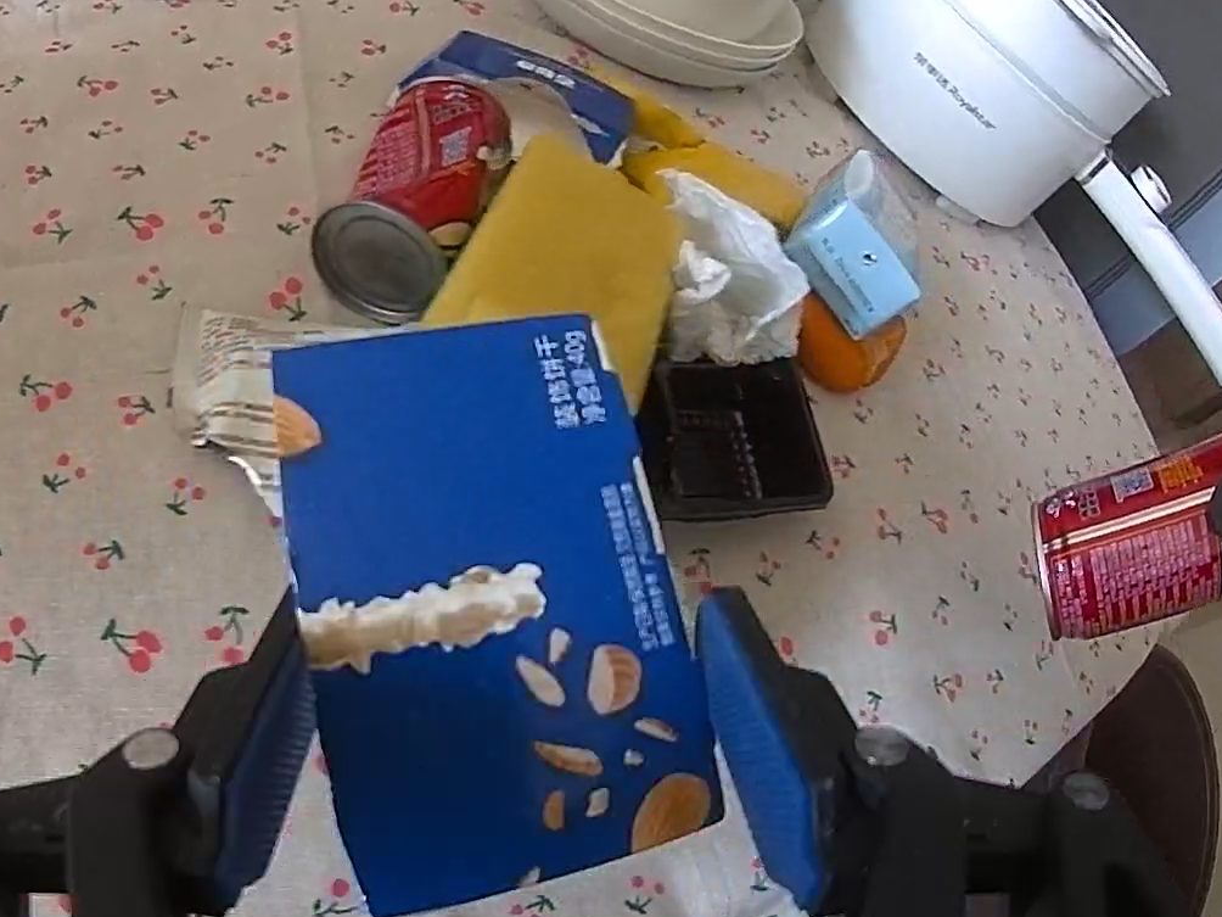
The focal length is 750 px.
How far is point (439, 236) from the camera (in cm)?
22.2
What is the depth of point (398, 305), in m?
0.25
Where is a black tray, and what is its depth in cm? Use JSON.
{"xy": [730, 442], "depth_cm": 27.8}
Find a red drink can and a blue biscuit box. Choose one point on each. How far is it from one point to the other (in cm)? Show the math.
Red drink can: pixel (1130, 552), depth ≈ 16.5 cm
Blue biscuit box: pixel (508, 678), depth ≈ 10.3 cm
Offset in the image plane ≈ 18.5 cm
Depth offset = 16.5 − 10.3 = 6.2 cm
Total distance = √(offset in the image plane² + depth offset²) = √(18.5² + 6.2²) = 19.5 cm
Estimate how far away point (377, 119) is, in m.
0.30
